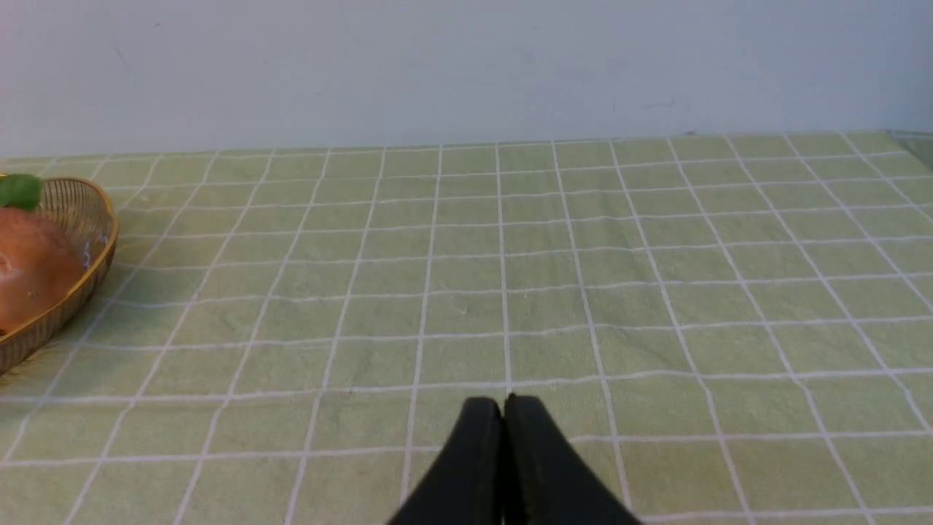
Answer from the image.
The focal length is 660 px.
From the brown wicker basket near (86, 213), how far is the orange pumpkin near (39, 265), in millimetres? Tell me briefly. roughly 82mm
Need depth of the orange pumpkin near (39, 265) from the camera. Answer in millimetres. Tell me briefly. It's roughly 356mm from the lens.
